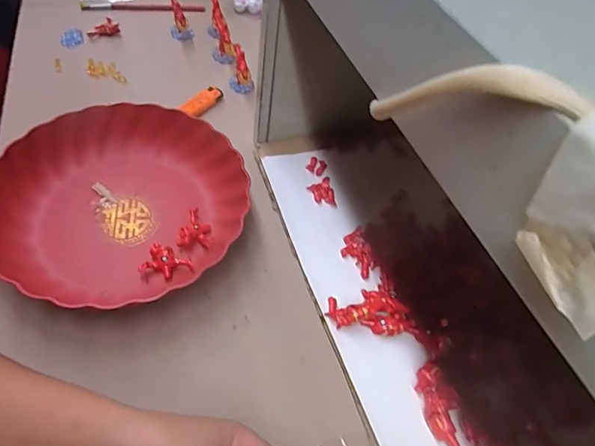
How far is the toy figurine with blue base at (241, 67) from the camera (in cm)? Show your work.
Opposite edges: (239, 43), (239, 93)
True size ≈ 6.6 cm
Size in the image = 93 - 43 = 50 px
Focal length ≈ 430 px
Distance = focal length · true size / size in the image = 430 · 6.6 / 50 = 56.8 cm
